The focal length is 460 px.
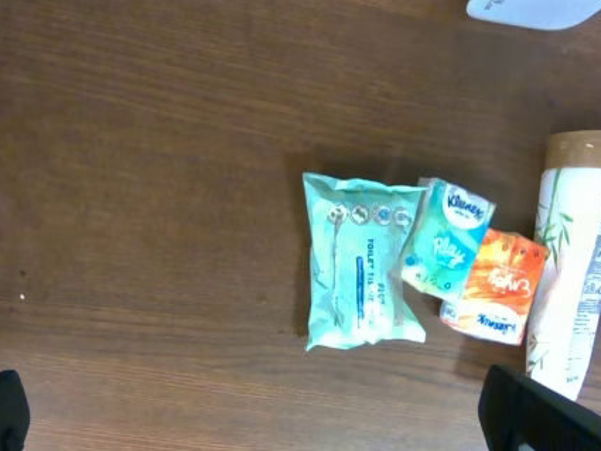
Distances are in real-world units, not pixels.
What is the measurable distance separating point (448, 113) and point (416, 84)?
0.033 m

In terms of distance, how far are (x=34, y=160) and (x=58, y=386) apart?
157 millimetres

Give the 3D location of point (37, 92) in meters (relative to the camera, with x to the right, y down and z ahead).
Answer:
(-0.179, -0.090, 0.296)

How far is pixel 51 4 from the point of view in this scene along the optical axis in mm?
297

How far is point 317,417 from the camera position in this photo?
1.116 ft

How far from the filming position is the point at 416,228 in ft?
1.050

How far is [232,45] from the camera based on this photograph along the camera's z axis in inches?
12.68

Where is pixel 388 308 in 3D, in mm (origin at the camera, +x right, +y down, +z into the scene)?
(58, 57, 317)

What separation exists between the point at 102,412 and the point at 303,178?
218 mm

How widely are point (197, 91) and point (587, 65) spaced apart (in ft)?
0.990

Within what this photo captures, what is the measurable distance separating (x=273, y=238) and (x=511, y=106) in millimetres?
208

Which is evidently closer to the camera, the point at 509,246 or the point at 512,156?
the point at 509,246

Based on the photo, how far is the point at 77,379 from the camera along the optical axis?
30.4 cm

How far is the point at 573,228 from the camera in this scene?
1.071ft

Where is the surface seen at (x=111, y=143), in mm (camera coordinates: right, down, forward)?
(-131, -57, 306)

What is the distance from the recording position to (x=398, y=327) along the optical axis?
0.322 metres

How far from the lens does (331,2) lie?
33.6cm

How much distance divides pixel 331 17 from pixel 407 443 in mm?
322

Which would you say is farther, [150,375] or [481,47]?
[481,47]

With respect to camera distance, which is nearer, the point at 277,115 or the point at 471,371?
the point at 277,115

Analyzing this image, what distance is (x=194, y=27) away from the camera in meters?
0.316

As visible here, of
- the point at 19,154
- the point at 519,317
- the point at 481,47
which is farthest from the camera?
the point at 481,47

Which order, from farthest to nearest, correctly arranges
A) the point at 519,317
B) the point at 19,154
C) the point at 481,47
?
the point at 481,47 > the point at 519,317 > the point at 19,154
